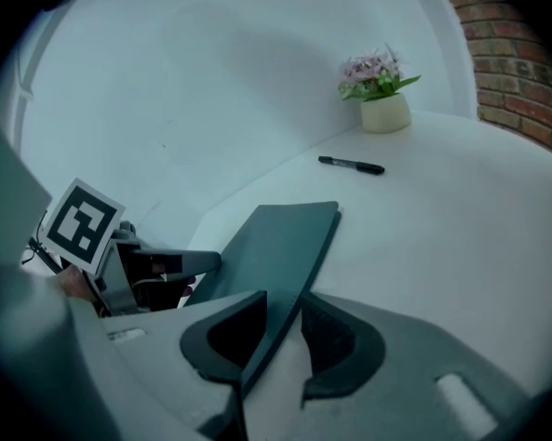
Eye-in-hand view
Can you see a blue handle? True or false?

false

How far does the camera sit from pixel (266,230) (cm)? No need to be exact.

18 cm

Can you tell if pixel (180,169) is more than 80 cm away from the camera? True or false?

false

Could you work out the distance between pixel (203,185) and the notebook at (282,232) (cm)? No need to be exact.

38 cm

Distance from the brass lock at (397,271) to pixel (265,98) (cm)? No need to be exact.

no brass lock in view

